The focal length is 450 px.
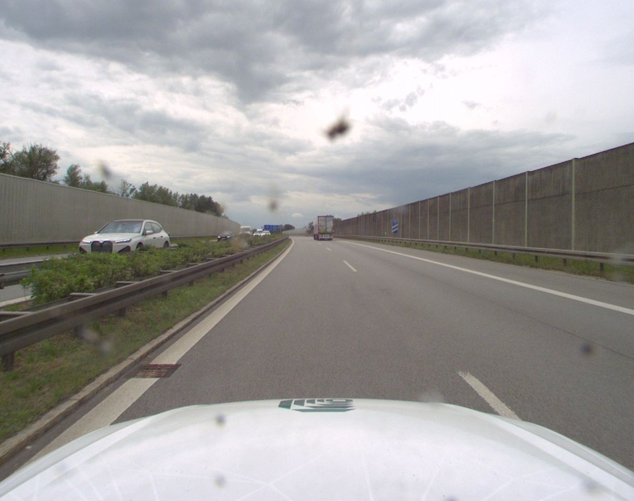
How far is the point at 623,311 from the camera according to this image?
26.7 ft

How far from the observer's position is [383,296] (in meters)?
10.2

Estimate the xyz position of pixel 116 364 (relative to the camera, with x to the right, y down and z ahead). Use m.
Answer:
(-2.19, 1.22, 4.99)

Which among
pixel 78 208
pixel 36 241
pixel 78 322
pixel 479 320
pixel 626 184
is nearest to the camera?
pixel 78 322

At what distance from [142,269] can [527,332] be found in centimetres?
667

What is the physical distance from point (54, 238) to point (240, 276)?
889 inches

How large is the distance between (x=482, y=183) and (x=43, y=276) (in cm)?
2590

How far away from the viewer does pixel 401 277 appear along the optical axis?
46.9 ft

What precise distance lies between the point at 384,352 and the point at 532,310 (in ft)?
13.5

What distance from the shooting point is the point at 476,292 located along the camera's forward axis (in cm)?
1071

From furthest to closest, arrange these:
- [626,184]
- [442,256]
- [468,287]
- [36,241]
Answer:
1. [36,241]
2. [442,256]
3. [626,184]
4. [468,287]

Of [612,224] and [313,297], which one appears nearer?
[313,297]

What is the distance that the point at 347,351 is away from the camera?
5.86m

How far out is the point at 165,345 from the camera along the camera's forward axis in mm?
6245

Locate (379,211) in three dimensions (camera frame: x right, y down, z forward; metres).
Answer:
(8.96, -5.68, 65.91)

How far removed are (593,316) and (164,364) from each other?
678 centimetres

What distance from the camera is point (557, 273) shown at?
1488 centimetres

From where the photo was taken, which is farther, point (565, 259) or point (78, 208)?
point (78, 208)

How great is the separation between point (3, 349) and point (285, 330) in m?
3.86

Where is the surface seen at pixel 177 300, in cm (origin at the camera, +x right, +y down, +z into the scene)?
(-272, 94, 880)

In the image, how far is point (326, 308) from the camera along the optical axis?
891 centimetres

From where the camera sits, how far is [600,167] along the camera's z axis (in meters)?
16.8

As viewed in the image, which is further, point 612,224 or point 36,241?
point 36,241
